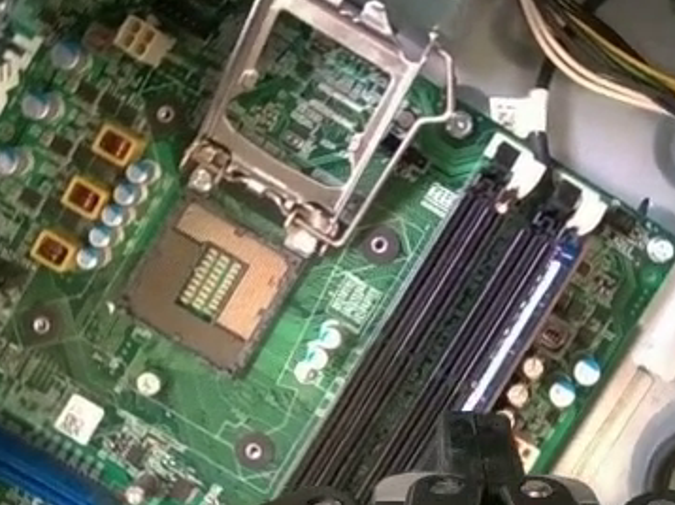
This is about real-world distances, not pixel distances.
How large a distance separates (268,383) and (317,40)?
4.13 inches

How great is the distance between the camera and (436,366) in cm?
22.2

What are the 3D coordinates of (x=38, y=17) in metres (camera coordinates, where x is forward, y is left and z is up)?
(0.229, 0.088, 0.070)

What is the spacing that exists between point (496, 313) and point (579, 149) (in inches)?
2.31

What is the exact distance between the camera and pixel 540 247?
216 millimetres

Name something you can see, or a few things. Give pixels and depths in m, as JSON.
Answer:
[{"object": "motherboard", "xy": [63, 249], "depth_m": 0.232}, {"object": "ram", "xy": [519, 313], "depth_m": 0.216}]

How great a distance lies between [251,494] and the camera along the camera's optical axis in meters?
0.237

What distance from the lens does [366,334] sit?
0.753ft

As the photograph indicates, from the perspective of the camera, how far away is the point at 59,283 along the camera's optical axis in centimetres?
23.6

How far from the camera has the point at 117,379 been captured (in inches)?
9.36

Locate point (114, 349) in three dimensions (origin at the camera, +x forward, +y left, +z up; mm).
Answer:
(237, 68, -30)

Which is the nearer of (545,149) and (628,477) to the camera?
(545,149)

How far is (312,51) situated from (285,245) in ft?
0.192

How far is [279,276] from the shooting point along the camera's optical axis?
22.7cm

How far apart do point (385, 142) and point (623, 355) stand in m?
0.103

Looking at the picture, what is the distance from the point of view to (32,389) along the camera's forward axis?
0.240m

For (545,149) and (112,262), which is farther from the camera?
(112,262)
